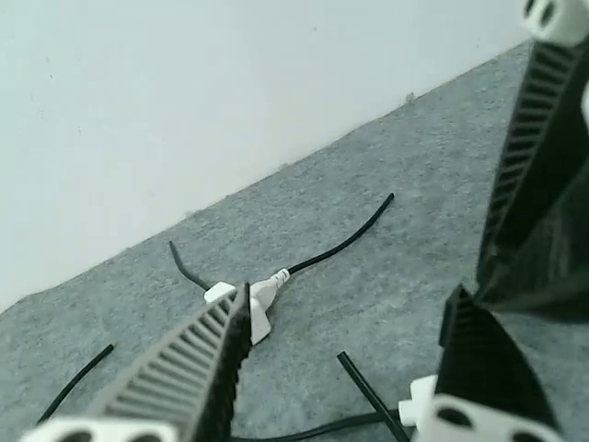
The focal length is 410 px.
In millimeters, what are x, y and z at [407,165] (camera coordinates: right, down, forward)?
(110, -55, 400)

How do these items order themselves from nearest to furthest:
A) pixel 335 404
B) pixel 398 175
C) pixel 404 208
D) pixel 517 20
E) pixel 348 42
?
1. pixel 335 404
2. pixel 404 208
3. pixel 398 175
4. pixel 348 42
5. pixel 517 20

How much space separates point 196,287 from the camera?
34.6 centimetres

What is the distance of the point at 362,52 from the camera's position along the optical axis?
0.472 m

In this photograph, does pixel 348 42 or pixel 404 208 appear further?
pixel 348 42

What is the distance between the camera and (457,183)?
1.151 feet

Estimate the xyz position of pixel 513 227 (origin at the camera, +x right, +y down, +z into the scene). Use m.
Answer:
(0.057, 0.001, 0.107)

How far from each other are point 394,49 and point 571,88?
435mm

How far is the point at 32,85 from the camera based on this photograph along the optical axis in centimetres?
34.8

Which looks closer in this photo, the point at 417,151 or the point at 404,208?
the point at 404,208

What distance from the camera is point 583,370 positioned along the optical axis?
7.85 inches

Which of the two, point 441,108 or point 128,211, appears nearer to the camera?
point 128,211

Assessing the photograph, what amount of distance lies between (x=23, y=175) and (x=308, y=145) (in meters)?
0.287

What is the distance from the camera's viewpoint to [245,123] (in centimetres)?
44.4

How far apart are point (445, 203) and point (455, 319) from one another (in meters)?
0.250

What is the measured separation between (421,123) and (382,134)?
4.4cm

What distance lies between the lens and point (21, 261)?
0.394m

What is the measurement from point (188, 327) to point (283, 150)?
0.392 m

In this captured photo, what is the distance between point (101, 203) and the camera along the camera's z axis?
1.338ft

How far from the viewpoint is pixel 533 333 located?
0.222 metres

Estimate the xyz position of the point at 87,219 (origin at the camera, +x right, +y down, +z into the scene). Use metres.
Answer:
(-0.200, -0.002, 0.408)

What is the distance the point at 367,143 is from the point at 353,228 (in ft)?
0.508

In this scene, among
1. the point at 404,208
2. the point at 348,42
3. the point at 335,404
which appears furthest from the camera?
the point at 348,42
